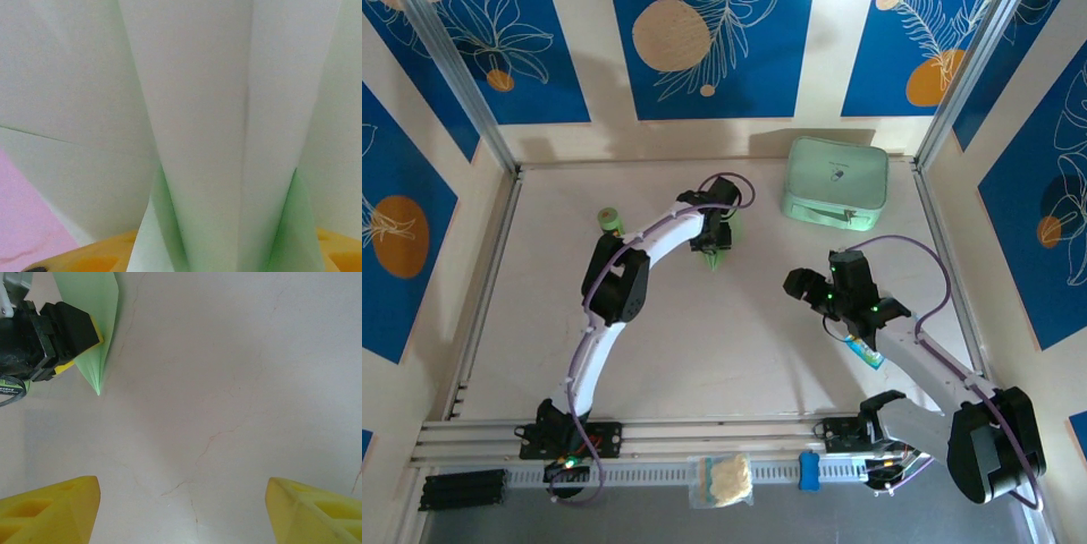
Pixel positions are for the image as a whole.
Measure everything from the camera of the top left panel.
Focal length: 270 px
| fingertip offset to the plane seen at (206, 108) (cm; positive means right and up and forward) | -0.5, 4.8, -0.5 |
